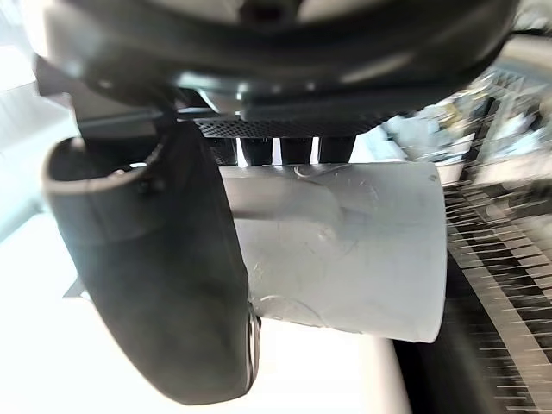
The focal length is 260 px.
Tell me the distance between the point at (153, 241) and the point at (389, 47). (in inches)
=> 2 inches
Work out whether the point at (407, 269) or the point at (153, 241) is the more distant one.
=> the point at (407, 269)
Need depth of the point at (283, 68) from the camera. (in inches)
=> 2 inches
